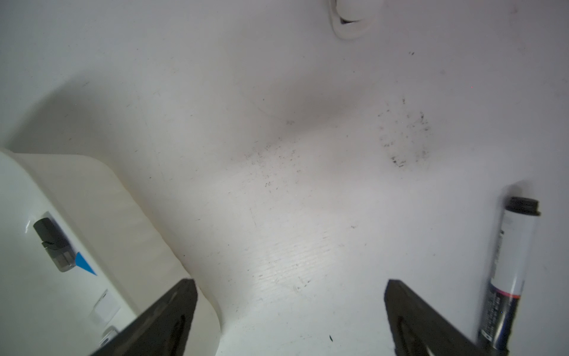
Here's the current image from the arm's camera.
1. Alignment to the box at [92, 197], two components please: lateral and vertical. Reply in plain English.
Adjust 0.143 m to the left and 0.010 m up.
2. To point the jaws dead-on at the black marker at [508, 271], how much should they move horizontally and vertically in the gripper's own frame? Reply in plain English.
The sideways and vertical offset from the gripper's axis to the black marker at [508, 271] is 0.160 m to the right and 0.032 m down.
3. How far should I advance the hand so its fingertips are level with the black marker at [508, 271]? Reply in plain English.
About 0.038 m along the axis.
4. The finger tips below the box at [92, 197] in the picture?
Yes.
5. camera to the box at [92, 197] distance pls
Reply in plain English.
The box at [92, 197] sits about 0.147 m away.
